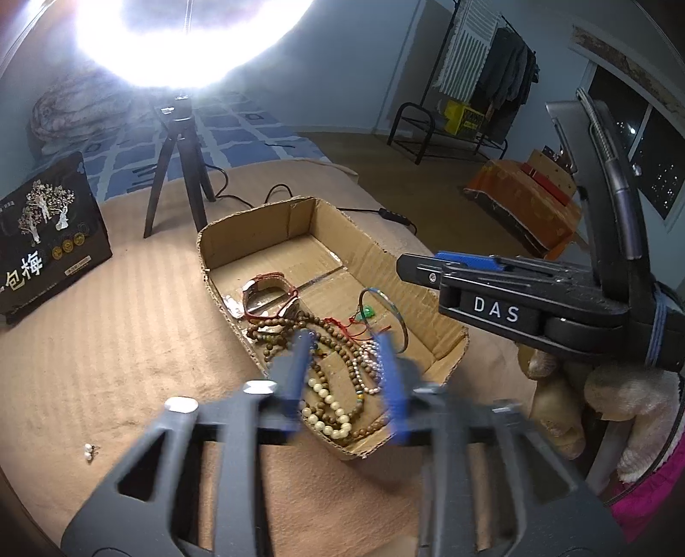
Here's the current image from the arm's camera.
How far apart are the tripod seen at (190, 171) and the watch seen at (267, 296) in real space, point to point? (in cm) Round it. About 18 cm
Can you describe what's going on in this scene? A cardboard box holding a tangle of beaded jewellery sits on a tan surface in a bedroom, with gripper jaws in the foreground and another black gripper reaching in from the right. A bright light on a tripod stands behind it, with a bed, a clothes rack and a dark window in the background.
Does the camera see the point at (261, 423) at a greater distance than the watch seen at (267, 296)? No
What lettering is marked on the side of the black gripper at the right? The white letters "DAS"
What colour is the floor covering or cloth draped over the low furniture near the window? The cloth draped near the window is orange.
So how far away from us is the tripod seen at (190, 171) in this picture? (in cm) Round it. About 26 cm
